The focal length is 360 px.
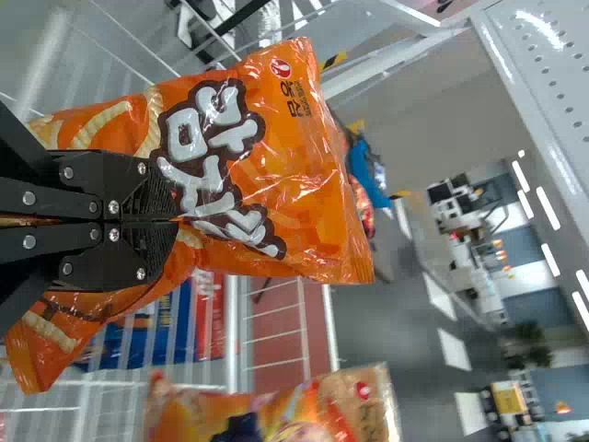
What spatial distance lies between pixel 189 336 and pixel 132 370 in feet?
0.203

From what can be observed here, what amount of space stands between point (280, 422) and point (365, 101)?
1.930 m

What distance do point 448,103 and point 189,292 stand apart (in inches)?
70.36

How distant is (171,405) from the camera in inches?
11.00

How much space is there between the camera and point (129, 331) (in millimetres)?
364

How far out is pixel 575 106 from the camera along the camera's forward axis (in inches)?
11.57

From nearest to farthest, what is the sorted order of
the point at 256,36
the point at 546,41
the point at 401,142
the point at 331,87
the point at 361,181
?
the point at 546,41
the point at 331,87
the point at 361,181
the point at 401,142
the point at 256,36

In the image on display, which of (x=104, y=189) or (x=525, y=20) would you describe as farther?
(x=525, y=20)

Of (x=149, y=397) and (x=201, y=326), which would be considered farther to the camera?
(x=201, y=326)

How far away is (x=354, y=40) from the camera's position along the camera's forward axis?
2.191 metres

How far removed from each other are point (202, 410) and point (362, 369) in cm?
12.7

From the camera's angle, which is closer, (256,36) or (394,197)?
(394,197)

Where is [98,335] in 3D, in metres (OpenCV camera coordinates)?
(-0.201, 0.118, 0.363)

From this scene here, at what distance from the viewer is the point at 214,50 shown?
244.0 cm

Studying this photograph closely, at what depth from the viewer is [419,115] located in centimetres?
188.2

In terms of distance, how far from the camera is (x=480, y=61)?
168.3cm

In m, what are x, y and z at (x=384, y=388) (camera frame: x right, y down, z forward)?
(0.068, 0.134, 0.286)

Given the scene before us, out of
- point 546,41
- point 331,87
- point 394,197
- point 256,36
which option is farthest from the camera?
point 256,36

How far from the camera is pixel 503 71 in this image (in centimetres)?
34.0

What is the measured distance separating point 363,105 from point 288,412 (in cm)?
191.9

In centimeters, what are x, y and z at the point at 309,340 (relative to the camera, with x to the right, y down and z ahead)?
(1.1, 11.8, 35.0)

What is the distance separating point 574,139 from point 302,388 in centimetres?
29.0

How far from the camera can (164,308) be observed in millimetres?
385
